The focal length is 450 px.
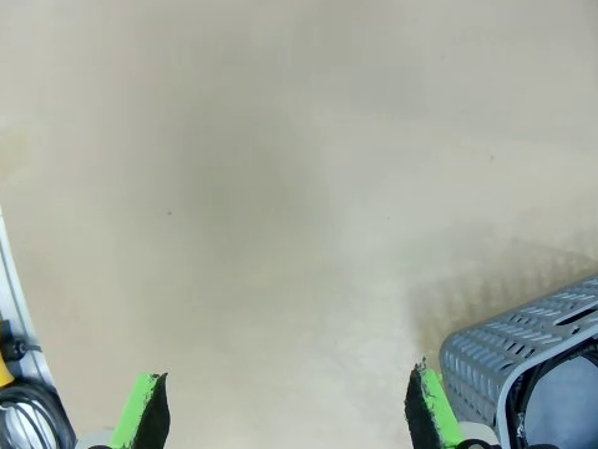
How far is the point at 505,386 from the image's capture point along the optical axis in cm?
20.1

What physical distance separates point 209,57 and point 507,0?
10.48 inches

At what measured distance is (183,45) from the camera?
13.01 inches

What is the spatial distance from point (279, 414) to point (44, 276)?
0.218 metres

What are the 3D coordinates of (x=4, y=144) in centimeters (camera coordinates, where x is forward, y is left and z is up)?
(32.3, 24.9, 7.2)

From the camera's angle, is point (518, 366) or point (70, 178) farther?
point (70, 178)

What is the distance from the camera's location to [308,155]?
1.087 ft

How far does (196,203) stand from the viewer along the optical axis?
0.327 metres

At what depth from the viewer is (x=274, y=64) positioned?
33.3 cm

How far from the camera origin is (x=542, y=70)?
13.44 inches

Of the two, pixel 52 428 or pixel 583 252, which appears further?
pixel 52 428

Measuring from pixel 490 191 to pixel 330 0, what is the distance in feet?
0.652

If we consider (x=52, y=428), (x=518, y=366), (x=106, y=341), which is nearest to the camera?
(x=518, y=366)

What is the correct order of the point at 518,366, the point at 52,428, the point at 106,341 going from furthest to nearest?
the point at 52,428 → the point at 106,341 → the point at 518,366

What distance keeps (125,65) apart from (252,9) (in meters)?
0.110

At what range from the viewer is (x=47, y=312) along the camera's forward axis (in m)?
0.320

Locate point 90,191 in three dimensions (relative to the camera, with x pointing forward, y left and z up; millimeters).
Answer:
(325, 161, 27)

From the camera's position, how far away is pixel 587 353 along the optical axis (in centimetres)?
32.4

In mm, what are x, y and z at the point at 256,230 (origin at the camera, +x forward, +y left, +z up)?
(328, 31, -4)

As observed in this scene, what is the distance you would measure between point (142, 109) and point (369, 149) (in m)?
0.176

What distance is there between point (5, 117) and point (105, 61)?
0.102 metres

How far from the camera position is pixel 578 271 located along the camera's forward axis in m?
0.337

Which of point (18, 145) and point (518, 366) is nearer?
point (518, 366)
